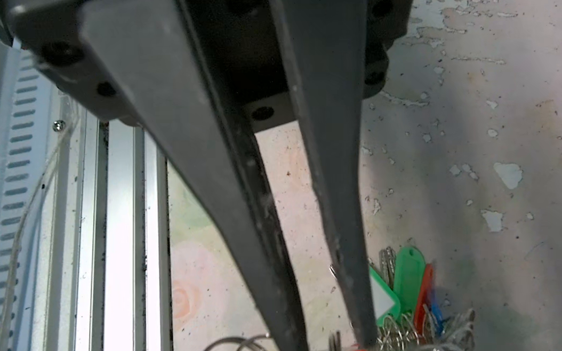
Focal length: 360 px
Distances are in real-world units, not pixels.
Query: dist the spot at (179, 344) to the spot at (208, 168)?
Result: Approximately 8.1 inches
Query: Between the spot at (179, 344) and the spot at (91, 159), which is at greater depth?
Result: The spot at (91, 159)
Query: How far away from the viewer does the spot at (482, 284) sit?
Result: Approximately 8.4 inches
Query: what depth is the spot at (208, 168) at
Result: Approximately 2.9 inches
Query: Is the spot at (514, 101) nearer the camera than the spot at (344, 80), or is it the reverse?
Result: The spot at (344, 80)
